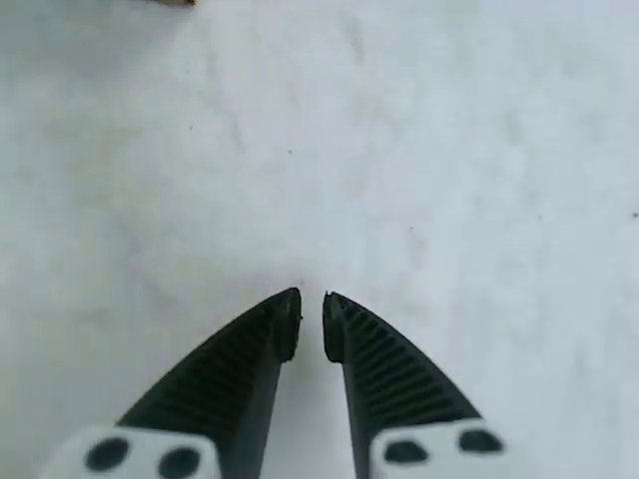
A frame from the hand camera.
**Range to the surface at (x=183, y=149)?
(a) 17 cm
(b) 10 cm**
a

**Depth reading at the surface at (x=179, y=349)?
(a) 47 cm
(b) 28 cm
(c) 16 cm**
c

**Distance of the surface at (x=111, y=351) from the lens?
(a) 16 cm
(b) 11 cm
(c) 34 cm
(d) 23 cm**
a

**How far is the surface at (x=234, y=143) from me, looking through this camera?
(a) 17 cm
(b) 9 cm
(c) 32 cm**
a

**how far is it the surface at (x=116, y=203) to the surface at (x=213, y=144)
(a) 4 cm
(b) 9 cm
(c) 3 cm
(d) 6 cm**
a

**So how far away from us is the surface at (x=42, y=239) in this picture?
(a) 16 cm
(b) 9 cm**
a

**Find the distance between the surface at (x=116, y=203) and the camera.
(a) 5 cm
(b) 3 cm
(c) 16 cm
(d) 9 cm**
c

